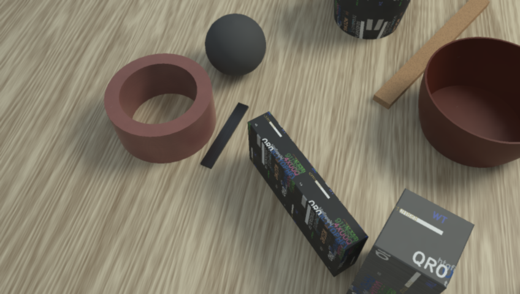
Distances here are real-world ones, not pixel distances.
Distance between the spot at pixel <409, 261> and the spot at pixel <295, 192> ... 12.0cm
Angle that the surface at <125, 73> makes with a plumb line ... 89 degrees
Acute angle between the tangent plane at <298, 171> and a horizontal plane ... 0 degrees
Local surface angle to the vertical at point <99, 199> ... 90 degrees
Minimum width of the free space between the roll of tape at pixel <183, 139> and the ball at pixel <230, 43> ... 2.1cm
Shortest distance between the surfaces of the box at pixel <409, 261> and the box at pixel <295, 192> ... 0.6cm
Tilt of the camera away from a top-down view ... 33 degrees
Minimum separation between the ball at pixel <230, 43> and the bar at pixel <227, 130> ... 3.0cm
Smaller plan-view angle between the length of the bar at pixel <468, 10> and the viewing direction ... 44 degrees
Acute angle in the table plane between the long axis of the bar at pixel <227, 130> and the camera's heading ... 26 degrees
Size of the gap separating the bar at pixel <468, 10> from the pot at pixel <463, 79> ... 1.9cm
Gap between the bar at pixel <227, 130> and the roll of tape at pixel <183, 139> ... 0.6cm
